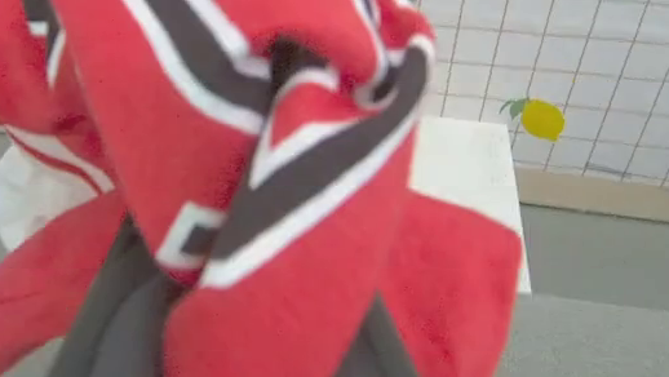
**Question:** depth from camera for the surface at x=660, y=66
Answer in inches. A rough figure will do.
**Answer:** It's 33 in away.

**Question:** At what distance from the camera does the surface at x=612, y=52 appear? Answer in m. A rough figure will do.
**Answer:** The surface at x=612, y=52 sits about 0.82 m away.

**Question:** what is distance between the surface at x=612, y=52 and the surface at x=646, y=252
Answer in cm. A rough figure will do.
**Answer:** Roughly 30 cm.

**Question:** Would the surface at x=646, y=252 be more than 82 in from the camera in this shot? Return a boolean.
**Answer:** False

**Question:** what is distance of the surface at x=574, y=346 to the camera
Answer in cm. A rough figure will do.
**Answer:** Roughly 40 cm.

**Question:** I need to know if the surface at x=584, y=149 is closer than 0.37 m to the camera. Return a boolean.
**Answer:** False

